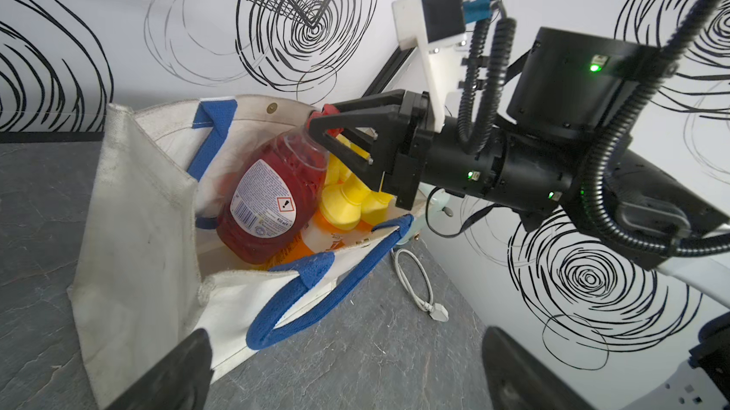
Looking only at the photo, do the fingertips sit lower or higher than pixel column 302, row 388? higher
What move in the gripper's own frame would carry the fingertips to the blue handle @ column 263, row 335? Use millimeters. left by 64 millimetres, down by 119 millimetres and forward by 85 millimetres
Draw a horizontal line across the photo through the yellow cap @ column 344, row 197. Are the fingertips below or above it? below
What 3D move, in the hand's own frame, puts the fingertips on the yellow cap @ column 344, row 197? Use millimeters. left by 1 millimetre, down by 77 millimetres and forward by 208 millimetres
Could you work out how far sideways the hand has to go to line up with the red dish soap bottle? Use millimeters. left by 77 millimetres
